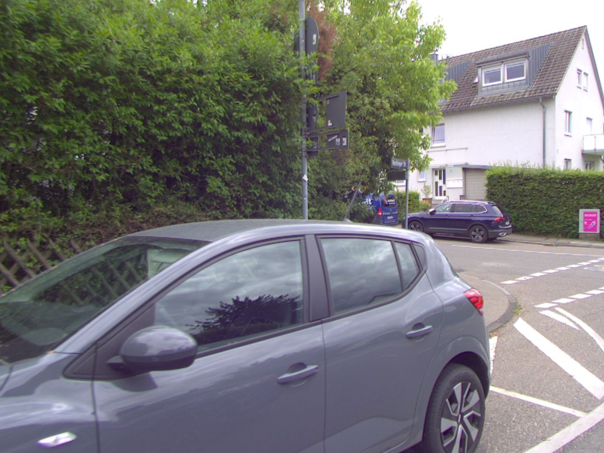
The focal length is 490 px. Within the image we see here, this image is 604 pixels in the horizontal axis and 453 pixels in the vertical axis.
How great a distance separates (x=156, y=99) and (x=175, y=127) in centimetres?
36

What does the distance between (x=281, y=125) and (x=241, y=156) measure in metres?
0.86

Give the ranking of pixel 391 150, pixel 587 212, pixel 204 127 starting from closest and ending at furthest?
pixel 204 127 → pixel 391 150 → pixel 587 212

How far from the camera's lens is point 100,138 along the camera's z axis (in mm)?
5162

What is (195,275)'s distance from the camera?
3.48m

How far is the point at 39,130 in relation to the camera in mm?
4843

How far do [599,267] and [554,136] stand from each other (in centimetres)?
1620

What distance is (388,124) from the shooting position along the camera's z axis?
463 inches

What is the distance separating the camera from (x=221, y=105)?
5722 mm

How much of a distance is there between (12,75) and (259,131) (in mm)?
2849

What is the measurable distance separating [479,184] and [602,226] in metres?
6.96

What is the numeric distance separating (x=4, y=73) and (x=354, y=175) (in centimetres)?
623

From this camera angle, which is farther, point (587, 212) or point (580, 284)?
point (587, 212)

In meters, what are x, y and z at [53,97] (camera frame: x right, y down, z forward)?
(-2.52, -1.26, 4.98)

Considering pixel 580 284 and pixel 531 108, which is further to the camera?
pixel 531 108

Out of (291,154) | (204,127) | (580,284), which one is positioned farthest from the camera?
(580,284)

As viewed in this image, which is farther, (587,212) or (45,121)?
(587,212)

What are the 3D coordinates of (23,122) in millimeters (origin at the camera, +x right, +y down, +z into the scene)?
(-2603, -942, 4613)

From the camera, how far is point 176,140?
5935mm

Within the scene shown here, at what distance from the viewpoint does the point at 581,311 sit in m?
7.98

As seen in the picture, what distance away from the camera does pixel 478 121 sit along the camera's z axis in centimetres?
2980

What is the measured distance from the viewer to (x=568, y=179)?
822 inches

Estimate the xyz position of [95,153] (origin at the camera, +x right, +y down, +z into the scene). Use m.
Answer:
(-2.28, -0.78, 5.42)
